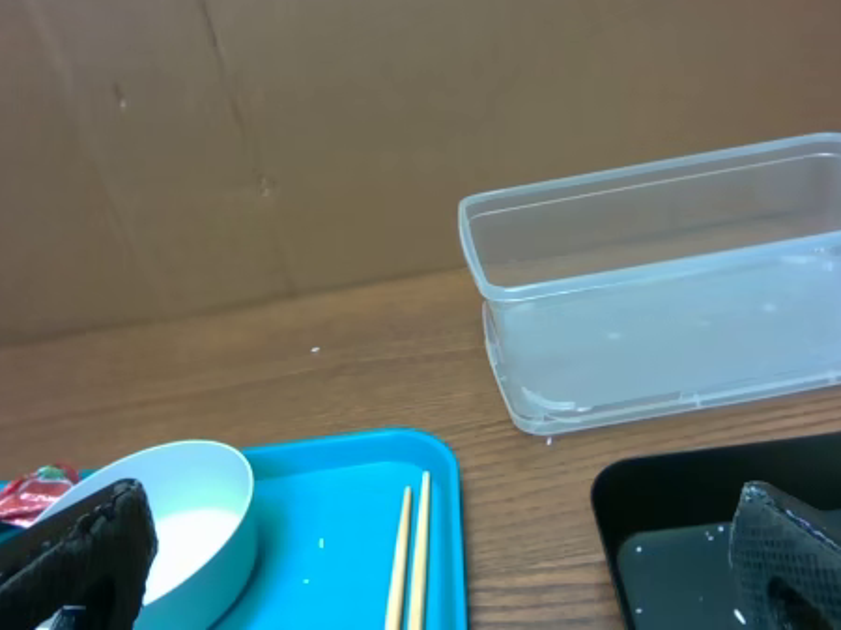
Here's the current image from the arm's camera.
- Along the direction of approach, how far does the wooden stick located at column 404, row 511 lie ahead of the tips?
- About 18.1 centimetres.
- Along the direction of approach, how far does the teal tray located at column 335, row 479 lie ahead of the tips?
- About 21.9 centimetres.
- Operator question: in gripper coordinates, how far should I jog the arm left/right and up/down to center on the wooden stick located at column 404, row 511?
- 2.0 centimetres to the left; 17.7 centimetres down.
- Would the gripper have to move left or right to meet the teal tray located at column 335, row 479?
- Left.
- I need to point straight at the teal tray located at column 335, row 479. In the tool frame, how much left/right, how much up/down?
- 6.5 centimetres to the left; 18.9 centimetres down.
